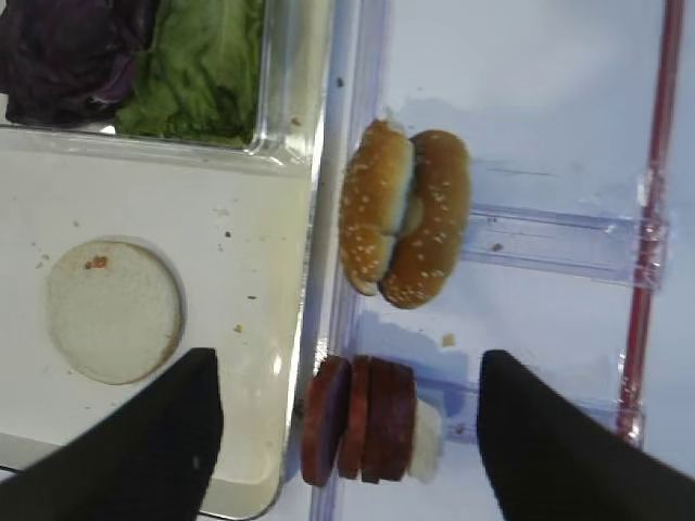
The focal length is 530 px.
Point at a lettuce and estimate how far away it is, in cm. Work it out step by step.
Location: (199, 71)
Endpoints: (137, 64), (259, 73)
Span in pixels = sqrt((259 - 137)^2 + (73 - 64)^2) = 122 px
True span ≈ 7.0 cm
Depth = focal length * true span / span in pixels = 530 * 7.0 / 122 = 30.4 cm
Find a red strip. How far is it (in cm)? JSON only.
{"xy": [653, 228], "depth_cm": 30.2}
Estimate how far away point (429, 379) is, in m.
0.32
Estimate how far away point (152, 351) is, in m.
0.33
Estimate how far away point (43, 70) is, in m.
0.31
